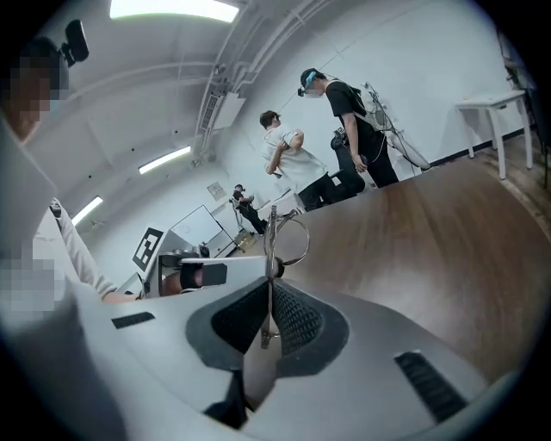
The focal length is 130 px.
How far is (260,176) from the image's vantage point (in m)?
3.428

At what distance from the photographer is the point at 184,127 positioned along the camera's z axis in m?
2.414

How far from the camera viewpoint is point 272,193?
2.260 metres

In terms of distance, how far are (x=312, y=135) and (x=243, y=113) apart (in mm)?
1780

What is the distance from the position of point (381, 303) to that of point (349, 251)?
181 mm

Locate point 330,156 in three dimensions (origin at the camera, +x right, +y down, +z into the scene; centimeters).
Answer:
(100.1, -104.1, 204.4)

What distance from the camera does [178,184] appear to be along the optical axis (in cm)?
365.9

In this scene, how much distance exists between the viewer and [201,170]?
13.420 feet

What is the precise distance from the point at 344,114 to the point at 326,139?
1387 millimetres

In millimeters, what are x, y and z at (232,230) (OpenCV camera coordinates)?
(-1359, 476, 4261)

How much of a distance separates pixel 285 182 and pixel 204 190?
3.096 meters

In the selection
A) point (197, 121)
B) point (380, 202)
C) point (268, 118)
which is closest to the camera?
point (380, 202)

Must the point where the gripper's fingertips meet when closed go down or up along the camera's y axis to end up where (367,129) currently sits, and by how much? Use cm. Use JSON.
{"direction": "up", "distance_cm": 70.2}

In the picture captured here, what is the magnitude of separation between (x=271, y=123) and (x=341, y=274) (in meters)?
1.360

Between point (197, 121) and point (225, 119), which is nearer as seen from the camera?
point (197, 121)

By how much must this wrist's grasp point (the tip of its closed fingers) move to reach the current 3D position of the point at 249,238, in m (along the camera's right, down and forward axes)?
(-0.692, 0.606, 3.748)

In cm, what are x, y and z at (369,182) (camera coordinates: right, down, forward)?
(139.4, -48.9, 158.7)

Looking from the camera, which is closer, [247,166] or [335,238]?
[335,238]

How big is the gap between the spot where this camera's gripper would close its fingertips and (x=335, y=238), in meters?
0.399

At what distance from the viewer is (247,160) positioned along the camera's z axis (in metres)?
3.401

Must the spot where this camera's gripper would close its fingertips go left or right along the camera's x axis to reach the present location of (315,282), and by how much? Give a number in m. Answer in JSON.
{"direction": "right", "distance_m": 0.125}

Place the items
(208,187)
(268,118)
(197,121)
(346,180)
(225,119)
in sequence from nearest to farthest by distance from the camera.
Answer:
(268,118), (346,180), (197,121), (225,119), (208,187)

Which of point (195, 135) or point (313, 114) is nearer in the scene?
point (313, 114)

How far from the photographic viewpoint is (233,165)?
3903 mm

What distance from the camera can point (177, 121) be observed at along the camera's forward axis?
6.935 ft

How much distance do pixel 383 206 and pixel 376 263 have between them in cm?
24.3

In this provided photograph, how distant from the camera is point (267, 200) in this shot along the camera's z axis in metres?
3.798
